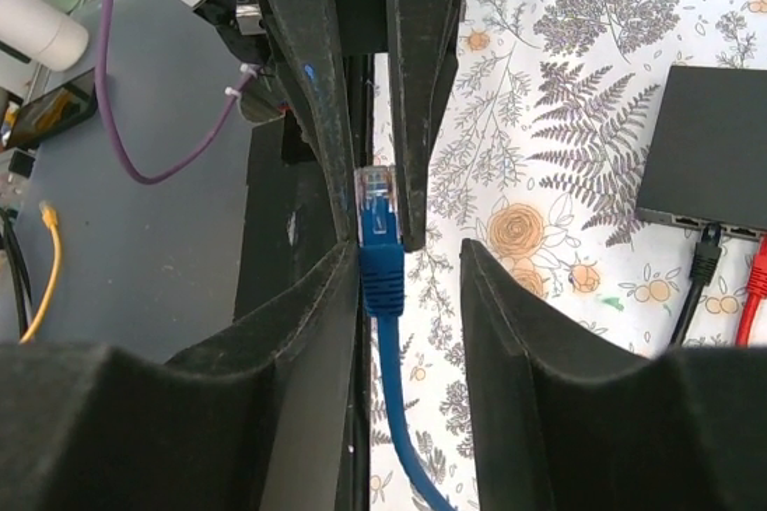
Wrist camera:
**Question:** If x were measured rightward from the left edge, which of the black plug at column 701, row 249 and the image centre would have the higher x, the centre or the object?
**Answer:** The object

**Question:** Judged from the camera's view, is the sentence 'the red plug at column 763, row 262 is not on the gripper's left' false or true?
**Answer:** True

